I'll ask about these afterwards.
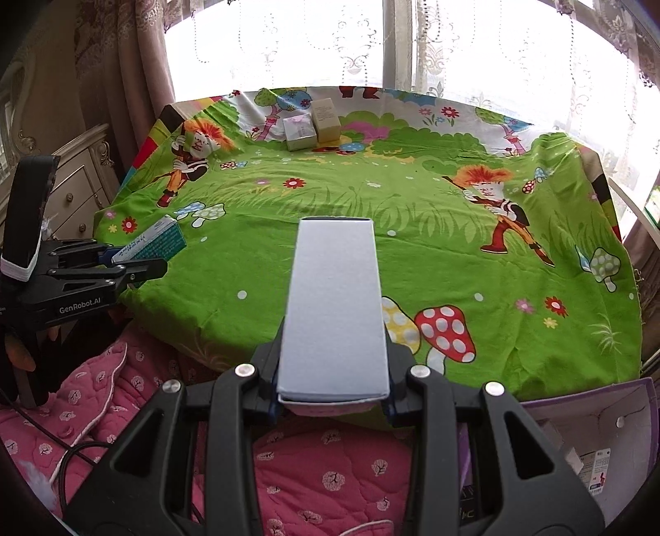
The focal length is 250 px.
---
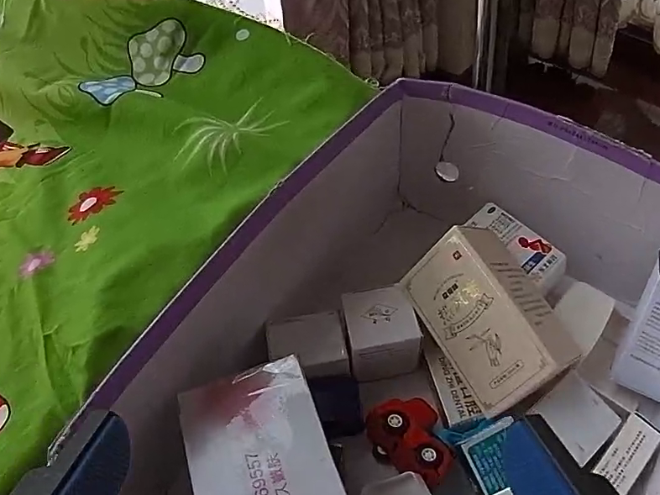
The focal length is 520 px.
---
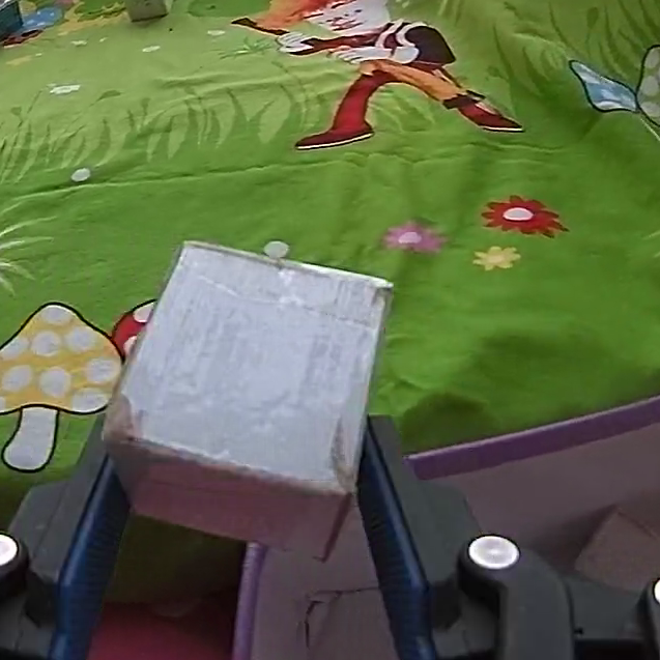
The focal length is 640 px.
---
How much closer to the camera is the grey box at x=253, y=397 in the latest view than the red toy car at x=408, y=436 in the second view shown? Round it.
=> 17cm.
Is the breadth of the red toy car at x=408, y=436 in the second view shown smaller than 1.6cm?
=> No.
